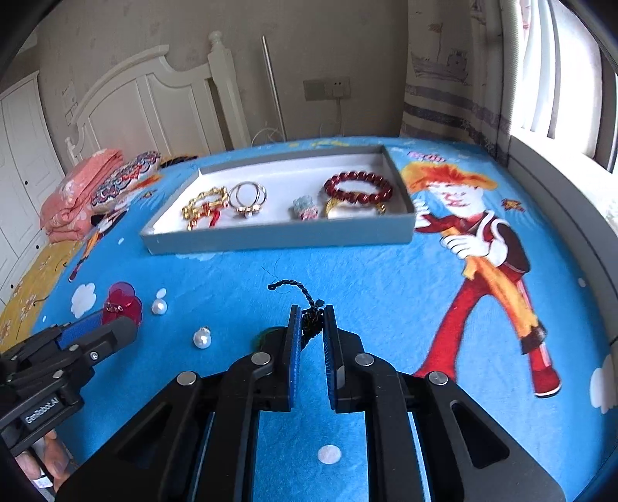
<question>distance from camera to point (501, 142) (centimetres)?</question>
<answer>about 28.2 cm</answer>
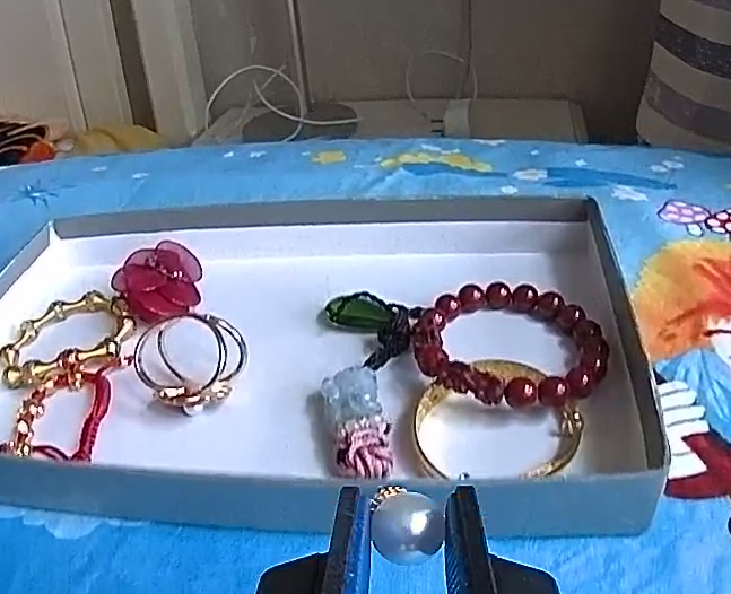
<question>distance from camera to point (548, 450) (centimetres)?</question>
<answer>about 23.1 cm</answer>
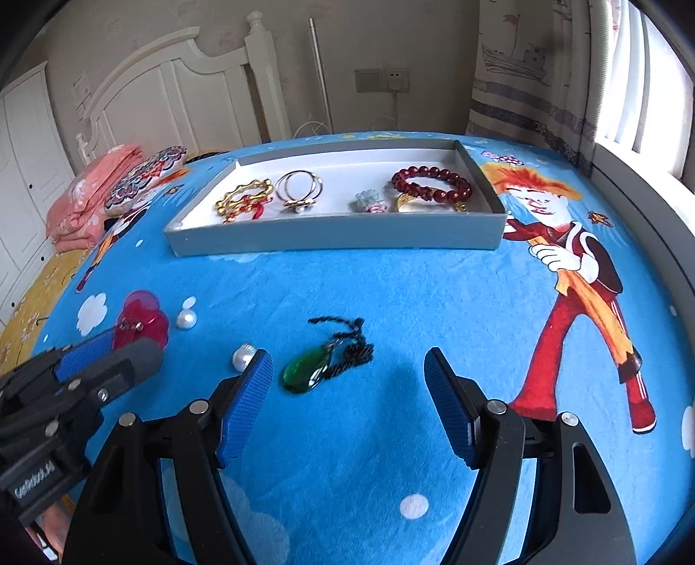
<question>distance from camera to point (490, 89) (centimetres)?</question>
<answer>about 42.2 cm</answer>
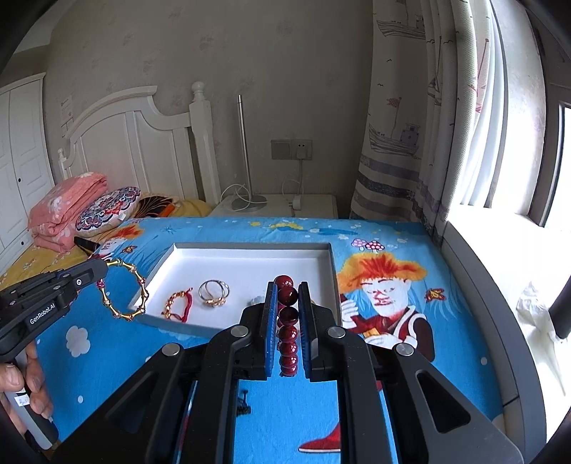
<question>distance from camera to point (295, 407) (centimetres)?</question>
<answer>about 17.3 cm</answer>
